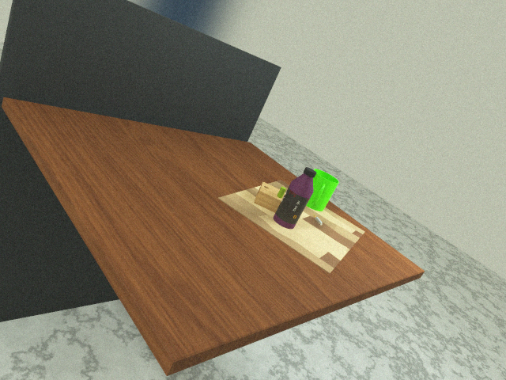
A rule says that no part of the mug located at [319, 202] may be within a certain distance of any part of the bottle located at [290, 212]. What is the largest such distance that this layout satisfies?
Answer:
15.6 centimetres
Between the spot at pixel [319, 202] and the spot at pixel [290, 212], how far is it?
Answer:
24.8 centimetres
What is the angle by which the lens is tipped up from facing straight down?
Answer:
71 degrees
